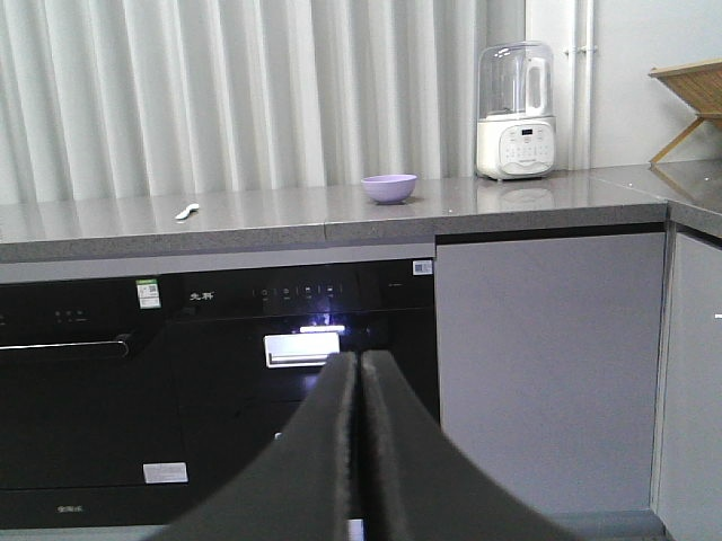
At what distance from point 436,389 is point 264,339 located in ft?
1.297

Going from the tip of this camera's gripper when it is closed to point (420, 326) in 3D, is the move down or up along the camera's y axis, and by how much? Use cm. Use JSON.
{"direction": "down", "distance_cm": 12.9}

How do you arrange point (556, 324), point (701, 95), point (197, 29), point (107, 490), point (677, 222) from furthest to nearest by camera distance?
1. point (197, 29)
2. point (701, 95)
3. point (107, 490)
4. point (556, 324)
5. point (677, 222)

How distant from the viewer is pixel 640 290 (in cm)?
114.2

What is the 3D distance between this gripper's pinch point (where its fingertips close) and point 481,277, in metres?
1.079

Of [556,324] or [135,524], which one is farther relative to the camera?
[135,524]

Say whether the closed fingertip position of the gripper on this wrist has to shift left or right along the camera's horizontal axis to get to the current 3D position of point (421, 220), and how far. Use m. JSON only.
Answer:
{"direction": "right", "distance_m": 0.123}

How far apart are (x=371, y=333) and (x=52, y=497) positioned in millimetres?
852

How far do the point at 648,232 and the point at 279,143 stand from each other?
1.118m

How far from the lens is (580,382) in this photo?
47.29 inches

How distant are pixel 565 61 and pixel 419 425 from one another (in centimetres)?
173.1

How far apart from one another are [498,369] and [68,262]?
3.143ft

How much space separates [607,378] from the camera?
47.08 inches

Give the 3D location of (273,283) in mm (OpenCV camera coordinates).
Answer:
(-188, 66, 1202)

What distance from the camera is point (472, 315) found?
1.195 m

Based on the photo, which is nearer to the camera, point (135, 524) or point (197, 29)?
point (135, 524)

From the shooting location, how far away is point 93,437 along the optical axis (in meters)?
1.275

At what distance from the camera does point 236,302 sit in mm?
1218

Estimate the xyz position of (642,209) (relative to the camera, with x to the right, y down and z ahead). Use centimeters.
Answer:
(54.5, -8.6, 109.8)

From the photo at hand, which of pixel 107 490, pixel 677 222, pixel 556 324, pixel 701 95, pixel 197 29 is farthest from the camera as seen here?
pixel 197 29

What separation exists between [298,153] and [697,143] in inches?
47.08

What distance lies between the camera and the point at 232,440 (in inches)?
51.38

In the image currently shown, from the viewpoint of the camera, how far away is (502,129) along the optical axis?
1.552m

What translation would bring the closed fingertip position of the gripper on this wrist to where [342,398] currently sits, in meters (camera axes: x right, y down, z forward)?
(-0.003, -0.006, -0.027)

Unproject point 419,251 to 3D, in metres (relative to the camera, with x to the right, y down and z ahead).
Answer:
(0.121, -0.002, 1.177)

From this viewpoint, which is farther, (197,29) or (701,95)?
(197,29)

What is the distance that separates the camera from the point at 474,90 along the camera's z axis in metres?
1.739
